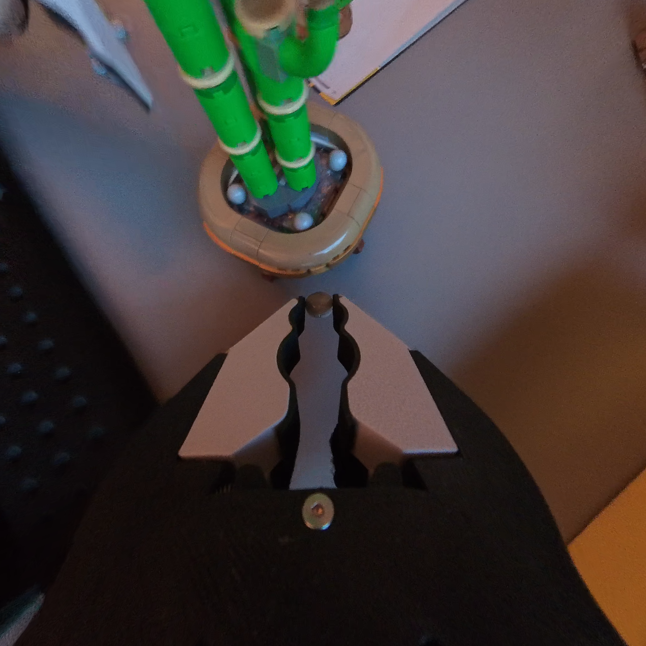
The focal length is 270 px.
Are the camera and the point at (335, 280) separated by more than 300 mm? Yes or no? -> No.
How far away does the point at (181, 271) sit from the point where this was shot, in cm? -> The depth is 19.3 cm.
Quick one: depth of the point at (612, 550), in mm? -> Estimated at 131 mm.
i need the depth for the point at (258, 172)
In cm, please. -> Close to 12.1 cm.
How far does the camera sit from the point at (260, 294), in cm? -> Roughly 18.7 cm.
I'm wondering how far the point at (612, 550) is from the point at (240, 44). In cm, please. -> approx 26.0 cm
